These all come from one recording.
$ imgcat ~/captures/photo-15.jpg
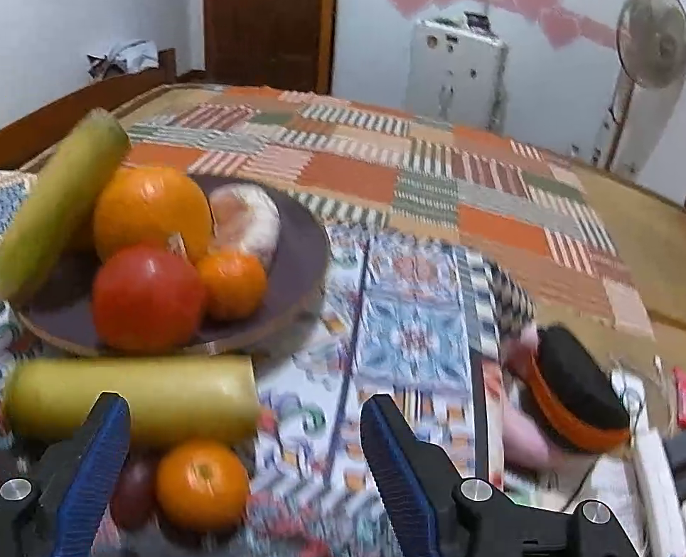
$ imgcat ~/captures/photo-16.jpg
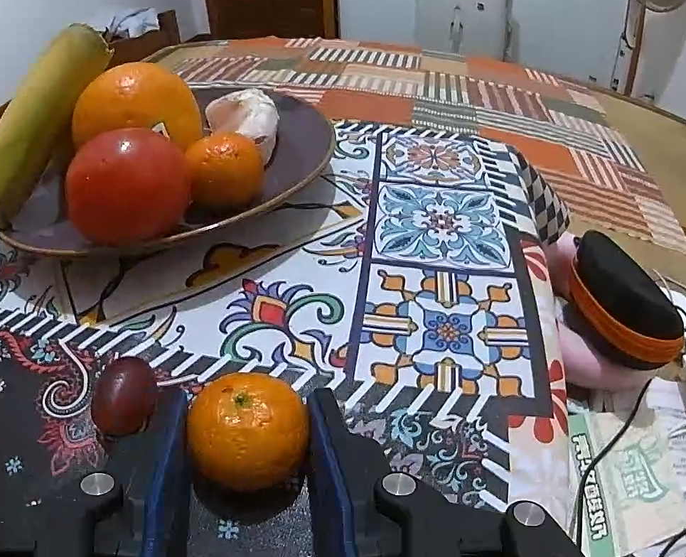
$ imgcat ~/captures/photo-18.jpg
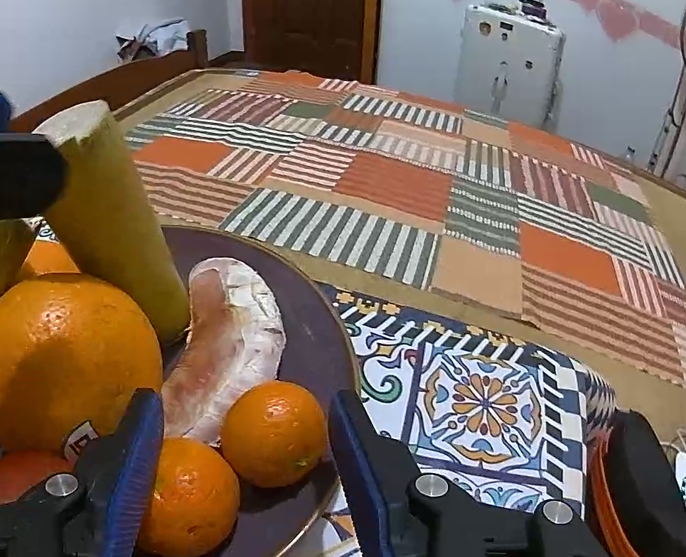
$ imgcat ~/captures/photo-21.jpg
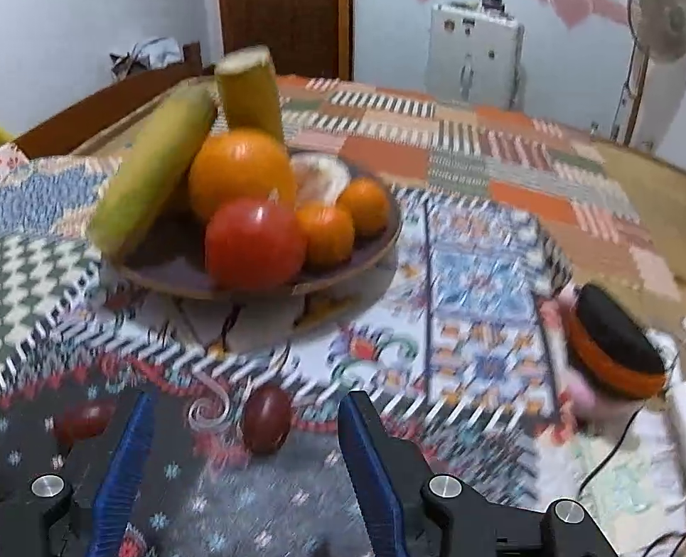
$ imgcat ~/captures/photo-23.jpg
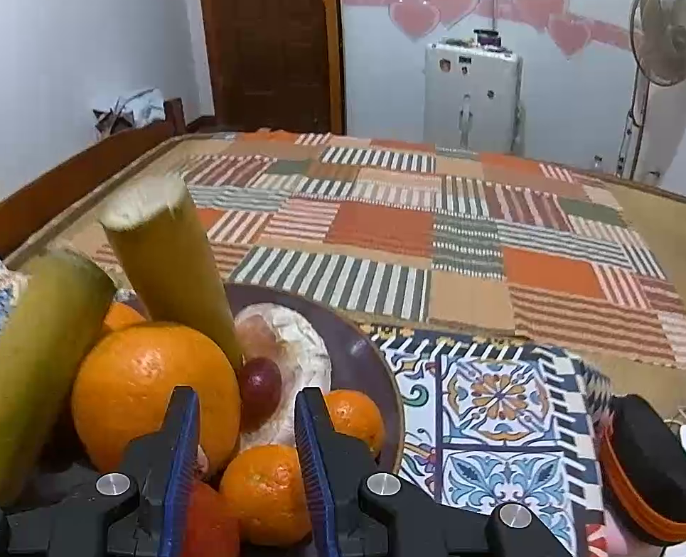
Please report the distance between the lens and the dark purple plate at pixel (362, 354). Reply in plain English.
It's roughly 21.2 cm from the lens.
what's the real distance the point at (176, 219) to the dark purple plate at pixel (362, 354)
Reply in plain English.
Just about 11.3 cm.
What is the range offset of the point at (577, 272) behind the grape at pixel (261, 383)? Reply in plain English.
The point at (577, 272) is farther by 50.9 cm.
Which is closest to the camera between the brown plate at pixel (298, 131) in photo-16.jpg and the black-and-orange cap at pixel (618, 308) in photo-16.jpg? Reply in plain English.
Should be the brown plate.
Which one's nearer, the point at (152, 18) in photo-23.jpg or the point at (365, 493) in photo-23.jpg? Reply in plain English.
It looks like the point at (365, 493) in photo-23.jpg is nearer.
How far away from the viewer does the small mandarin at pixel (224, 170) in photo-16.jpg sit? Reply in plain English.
About 17.2 cm from the camera.
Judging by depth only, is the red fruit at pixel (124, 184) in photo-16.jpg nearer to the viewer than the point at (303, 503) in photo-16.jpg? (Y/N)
N
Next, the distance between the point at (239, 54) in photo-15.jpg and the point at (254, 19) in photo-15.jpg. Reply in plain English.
Best guess: 26.7 cm.
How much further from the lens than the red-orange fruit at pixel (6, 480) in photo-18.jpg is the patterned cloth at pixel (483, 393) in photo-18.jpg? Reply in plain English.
The patterned cloth at pixel (483, 393) in photo-18.jpg sits 11.9 cm further back.
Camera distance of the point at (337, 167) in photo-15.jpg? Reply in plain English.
Estimated at 86.3 cm.
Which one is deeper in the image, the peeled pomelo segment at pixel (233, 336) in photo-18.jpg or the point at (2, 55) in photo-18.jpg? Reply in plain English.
The point at (2, 55) in photo-18.jpg is the more distant one.
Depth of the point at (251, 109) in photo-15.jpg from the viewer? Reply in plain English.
Roughly 110.9 cm.
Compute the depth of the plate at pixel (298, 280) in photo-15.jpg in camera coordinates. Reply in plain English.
The plate at pixel (298, 280) in photo-15.jpg sits about 23.6 cm away.
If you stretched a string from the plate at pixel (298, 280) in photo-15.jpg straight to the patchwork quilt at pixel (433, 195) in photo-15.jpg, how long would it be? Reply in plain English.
About 64.5 cm apart.
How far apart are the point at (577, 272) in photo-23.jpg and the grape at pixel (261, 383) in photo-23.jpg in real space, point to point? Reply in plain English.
About 67.7 cm, straight-line.
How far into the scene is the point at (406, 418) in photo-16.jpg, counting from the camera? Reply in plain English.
Estimated at 13.3 cm.
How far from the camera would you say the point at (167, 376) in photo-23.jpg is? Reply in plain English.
Looks like 13.1 cm.
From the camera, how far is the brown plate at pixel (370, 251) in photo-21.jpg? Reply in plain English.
24.2 cm or so.
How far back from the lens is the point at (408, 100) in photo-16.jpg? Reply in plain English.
Estimated at 81.8 cm.
